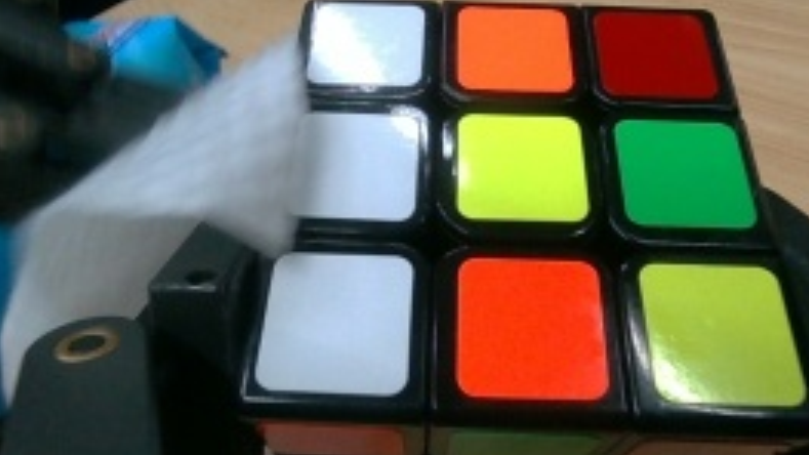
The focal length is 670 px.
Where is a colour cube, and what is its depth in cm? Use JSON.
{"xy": [524, 345], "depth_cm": 6.9}
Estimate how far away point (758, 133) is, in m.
0.27
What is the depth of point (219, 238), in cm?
7.9
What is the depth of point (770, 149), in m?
0.27
